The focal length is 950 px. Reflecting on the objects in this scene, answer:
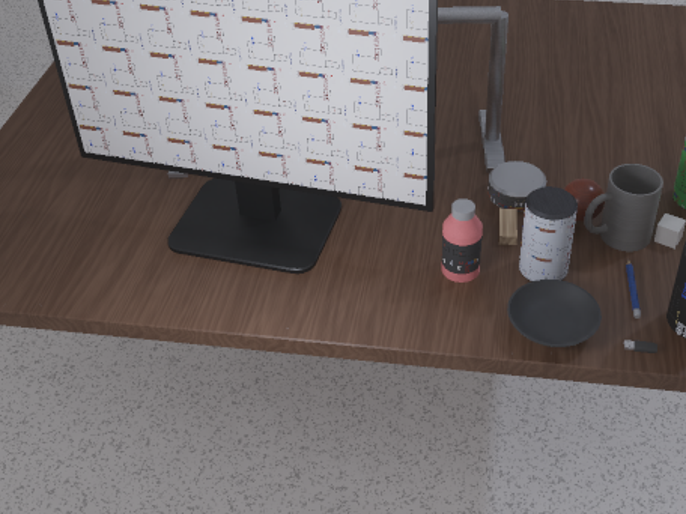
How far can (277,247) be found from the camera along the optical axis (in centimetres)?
133.2

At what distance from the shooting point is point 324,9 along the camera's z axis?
43.47 inches

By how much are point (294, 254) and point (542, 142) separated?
1.530ft

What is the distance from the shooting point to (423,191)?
124.3cm

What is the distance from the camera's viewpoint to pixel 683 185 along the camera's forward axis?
1342 mm

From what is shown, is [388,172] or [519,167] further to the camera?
[519,167]

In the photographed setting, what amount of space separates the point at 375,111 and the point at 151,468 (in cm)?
102.5

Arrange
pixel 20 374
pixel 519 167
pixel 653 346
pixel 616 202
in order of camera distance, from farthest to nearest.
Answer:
pixel 20 374, pixel 519 167, pixel 616 202, pixel 653 346

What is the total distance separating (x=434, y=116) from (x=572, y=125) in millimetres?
462

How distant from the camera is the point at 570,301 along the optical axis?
4.027 feet

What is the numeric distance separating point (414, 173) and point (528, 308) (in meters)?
0.230

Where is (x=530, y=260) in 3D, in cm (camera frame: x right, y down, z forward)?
(24.8, 0.5, 124.6)

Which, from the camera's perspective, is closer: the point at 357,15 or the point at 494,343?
the point at 357,15

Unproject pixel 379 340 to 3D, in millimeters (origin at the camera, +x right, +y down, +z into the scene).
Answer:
(47, 106, 1207)

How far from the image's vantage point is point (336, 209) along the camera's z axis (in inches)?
54.62

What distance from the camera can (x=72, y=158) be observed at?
1.528m

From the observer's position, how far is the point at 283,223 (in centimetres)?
137.0
